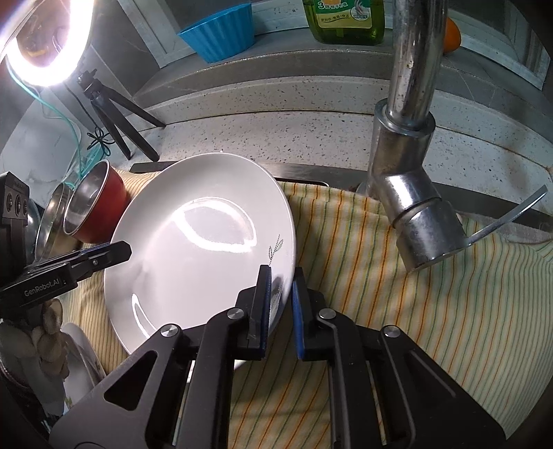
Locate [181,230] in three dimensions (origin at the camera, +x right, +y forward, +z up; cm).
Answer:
(-9.0, 18.5, -1.1)

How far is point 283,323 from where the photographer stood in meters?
0.13

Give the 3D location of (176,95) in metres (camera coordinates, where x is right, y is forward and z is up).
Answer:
(-0.172, 0.287, 0.210)

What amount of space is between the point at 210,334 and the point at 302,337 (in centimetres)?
3.4

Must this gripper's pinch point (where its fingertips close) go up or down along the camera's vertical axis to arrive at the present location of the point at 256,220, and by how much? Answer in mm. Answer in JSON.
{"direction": "up", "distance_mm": 35}

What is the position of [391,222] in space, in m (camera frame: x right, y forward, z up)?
(0.069, 0.116, -0.002)

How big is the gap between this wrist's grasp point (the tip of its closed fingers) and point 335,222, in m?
0.05

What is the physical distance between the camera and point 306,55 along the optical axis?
19.0cm

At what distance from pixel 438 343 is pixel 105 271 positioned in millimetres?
279

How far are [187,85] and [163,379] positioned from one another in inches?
14.18

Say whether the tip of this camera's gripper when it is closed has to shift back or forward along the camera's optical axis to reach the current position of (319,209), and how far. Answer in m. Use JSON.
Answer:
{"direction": "forward", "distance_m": 0.022}

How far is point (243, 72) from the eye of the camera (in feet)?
0.76

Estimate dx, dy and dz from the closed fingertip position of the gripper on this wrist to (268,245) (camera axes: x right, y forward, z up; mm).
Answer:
(-8, 22, 18)

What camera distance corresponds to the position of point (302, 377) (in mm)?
107

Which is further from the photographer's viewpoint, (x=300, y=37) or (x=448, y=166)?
(x=300, y=37)

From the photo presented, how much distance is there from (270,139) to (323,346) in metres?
0.23

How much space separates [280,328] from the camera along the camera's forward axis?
12.6cm

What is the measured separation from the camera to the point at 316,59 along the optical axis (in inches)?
7.54

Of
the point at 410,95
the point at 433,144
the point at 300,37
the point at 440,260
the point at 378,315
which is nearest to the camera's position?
the point at 410,95

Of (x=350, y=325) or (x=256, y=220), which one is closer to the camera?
(x=350, y=325)

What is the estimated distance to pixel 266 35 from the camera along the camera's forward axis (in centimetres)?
24.3

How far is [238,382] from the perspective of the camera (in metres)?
0.11

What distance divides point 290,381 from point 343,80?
29.0 centimetres

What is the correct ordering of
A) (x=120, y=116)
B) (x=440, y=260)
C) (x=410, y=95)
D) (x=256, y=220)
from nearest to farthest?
(x=410, y=95) → (x=440, y=260) → (x=256, y=220) → (x=120, y=116)

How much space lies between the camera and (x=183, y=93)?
0.924ft

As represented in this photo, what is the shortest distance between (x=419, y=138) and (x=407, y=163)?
0.74 inches

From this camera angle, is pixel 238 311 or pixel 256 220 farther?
pixel 256 220
